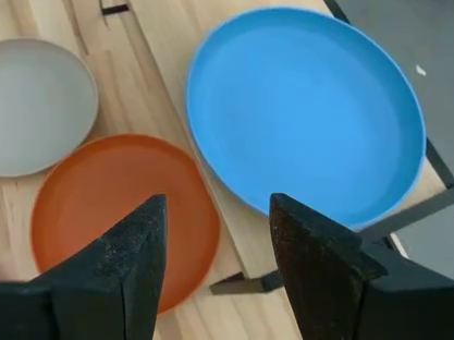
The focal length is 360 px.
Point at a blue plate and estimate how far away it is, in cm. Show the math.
Location: (306, 111)
Opposite edges: (186, 94), (425, 135)
Apparent size = sqrt((425 - 186)^2 + (135 - 94)^2) = 242 px
Real size: about 19.1 cm
Distance = focal length * real size / apparent size = 360 * 19.1 / 242 = 28.4 cm
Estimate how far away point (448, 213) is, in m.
1.396
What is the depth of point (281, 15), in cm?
32.0
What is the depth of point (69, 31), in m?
0.489
